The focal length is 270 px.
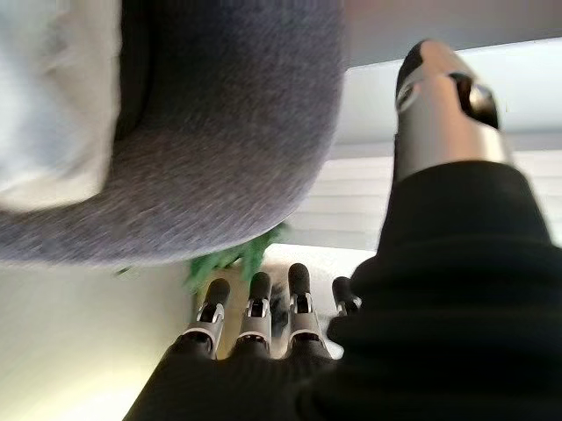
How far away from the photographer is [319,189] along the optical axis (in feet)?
4.07

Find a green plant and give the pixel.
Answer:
[232, 259]

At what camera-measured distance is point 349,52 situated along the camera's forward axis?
0.53m

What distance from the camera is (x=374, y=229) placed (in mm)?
1132

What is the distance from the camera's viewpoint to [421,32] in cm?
48.7

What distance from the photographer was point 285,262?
142.6 cm

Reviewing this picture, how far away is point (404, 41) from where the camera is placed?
0.49 meters
